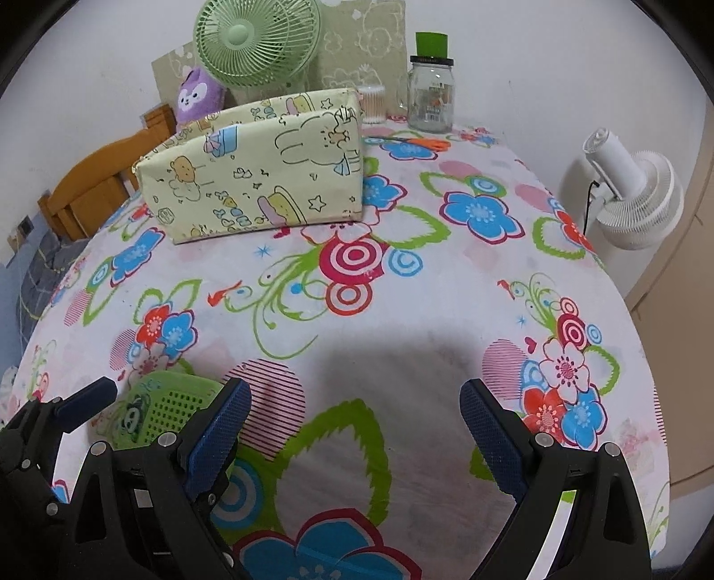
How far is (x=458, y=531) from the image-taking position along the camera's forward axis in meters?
0.087

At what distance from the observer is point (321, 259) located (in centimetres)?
20.1

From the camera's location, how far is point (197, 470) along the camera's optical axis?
0.062 m

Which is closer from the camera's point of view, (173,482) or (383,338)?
(173,482)

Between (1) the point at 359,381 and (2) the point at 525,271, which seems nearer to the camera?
(1) the point at 359,381

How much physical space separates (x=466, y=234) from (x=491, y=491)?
0.187 m

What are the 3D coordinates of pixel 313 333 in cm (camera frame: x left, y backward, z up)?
(2.4, -16.1, -1.6)

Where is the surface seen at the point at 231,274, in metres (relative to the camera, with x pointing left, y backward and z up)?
(0.097, -0.200, 0.024)

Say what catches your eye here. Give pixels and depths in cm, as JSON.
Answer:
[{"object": "green panda case", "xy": [172, 408], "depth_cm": 12.6}]

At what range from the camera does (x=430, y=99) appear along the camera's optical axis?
1.115 feet

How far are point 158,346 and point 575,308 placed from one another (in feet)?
1.011

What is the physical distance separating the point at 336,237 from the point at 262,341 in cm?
10.4

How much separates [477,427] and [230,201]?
228 millimetres

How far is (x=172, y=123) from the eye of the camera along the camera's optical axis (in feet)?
1.506

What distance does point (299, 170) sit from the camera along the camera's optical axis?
7.18 inches

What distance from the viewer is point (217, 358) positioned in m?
0.154

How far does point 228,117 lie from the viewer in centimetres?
25.5

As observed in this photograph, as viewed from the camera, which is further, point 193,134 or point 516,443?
point 193,134
